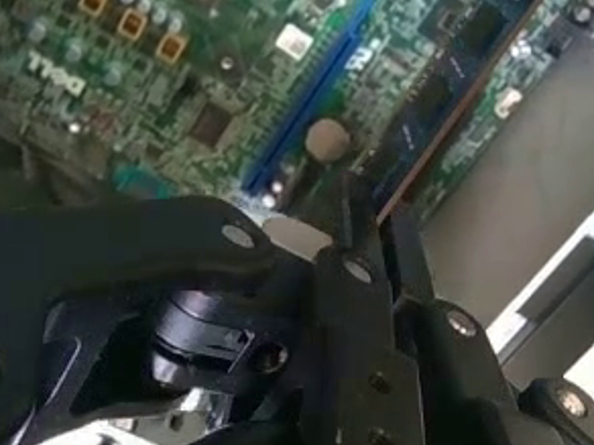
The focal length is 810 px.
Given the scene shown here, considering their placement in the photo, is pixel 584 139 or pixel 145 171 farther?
pixel 145 171

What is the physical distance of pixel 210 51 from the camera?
14.11 inches

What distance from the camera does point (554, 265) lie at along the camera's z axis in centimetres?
22.9

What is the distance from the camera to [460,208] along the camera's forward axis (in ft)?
1.21

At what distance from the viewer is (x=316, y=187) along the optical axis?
38.3cm

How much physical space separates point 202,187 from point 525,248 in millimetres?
162

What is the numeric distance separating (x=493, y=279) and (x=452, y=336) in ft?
0.66

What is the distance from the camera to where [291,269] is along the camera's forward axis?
0.12 meters

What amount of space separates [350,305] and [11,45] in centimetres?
29.4

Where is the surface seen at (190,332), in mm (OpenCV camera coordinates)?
(-14, 15, 108)

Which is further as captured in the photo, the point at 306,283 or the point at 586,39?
the point at 586,39

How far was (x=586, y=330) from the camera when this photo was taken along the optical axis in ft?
0.76

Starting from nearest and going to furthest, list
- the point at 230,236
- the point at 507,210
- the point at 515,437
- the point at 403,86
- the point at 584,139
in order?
the point at 515,437, the point at 230,236, the point at 584,139, the point at 507,210, the point at 403,86

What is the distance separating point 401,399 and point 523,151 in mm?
269

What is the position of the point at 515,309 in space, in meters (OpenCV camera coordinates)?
(0.065, 0.026, 0.236)

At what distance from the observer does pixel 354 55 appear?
35.6cm

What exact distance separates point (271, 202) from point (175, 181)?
0.05 meters

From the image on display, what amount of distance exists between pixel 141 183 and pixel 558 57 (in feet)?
0.65

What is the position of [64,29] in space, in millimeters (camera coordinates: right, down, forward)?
(-101, -84, 356)

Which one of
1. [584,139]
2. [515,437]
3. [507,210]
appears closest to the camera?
[515,437]

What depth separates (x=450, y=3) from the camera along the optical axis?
345mm

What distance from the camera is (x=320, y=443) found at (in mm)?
79
